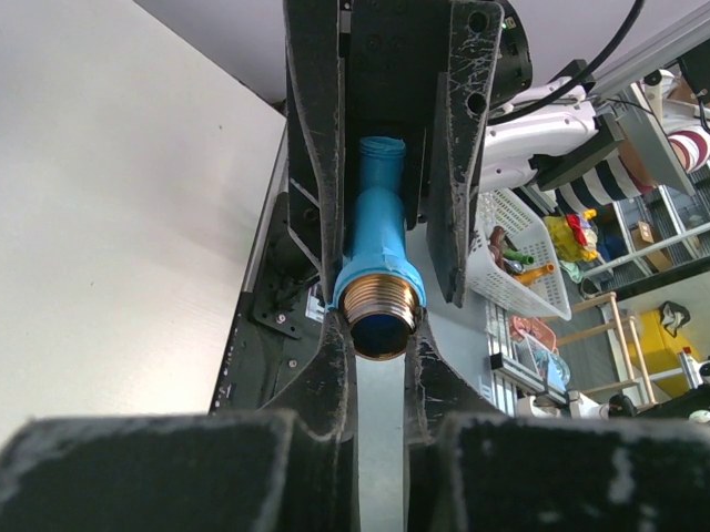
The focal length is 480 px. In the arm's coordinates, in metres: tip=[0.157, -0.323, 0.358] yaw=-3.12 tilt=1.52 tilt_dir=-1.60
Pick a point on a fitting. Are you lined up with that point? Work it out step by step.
Fitting: pixel (379, 298)
Where the gripper would land if lowered straight down: (51, 484)
Error right in the picture ≈ -0.015 m (measured parallel to the ground, though from here the point appears right of the landing spot)
Error up in the picture ≈ -0.003 m
Picture right, in the arm's axes = (cos(yaw), sin(yaw)) = (cos(-3.12), sin(-3.12)) = (-1.000, -0.022)
Picture up, in the arm's axes = (-sin(yaw), cos(yaw)) = (0.022, -1.000)
Move = error right × picture right + error up × picture up = -0.015 × (-1.000, -0.022) + (-0.003) × (0.022, -1.000) = (0.015, 0.003) m
Goal = tip + move = (0.157, -0.323) + (0.015, 0.003) = (0.172, -0.320) m
Distance to move = √(0.015² + 0.003²) = 0.015 m
Lined up (within 0.02 m)? 0.015 < 0.02, so yes
